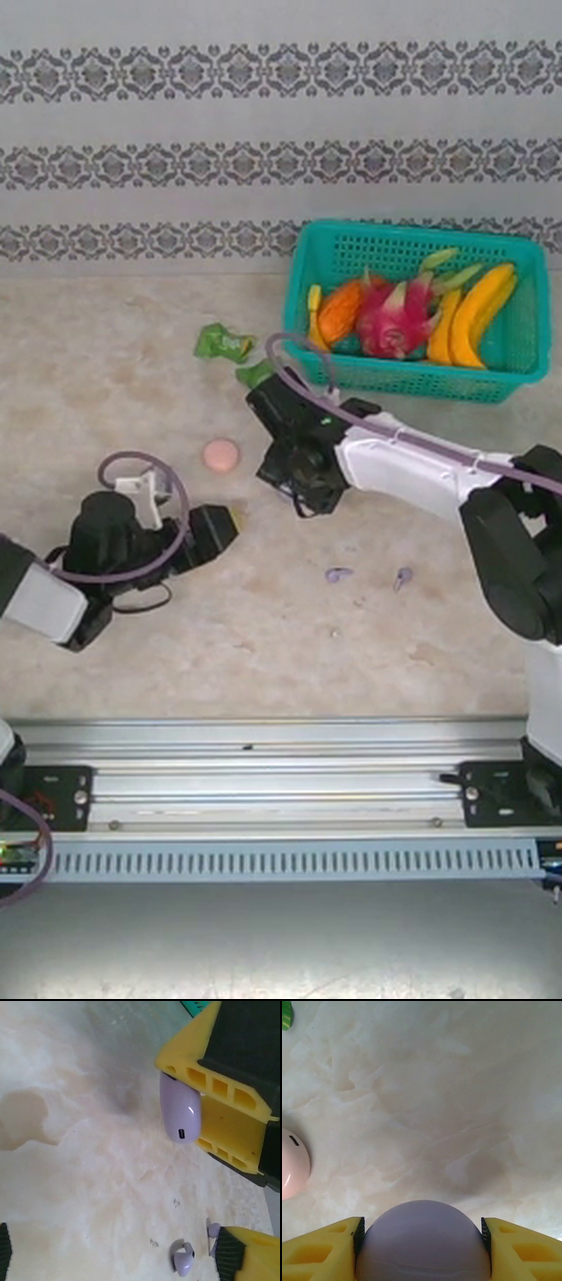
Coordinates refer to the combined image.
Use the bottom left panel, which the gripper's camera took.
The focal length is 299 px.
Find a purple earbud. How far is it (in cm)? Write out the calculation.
Position in the image: (182, 1259)
Edge pixels: (176, 1251), (191, 1265)
Size in the image = sqrt((191 - 176)**2 + (1265 - 1251)**2) = 21 px
True size ~ 1.4 cm
Depth = focal length * true size / size in the image = 299 * 1.4 / 21 = 19.9 cm
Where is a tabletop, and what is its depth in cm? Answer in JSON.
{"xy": [63, 1174], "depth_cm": 14.6}
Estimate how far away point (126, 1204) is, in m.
0.186
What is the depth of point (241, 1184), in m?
0.444
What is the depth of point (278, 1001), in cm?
12.0
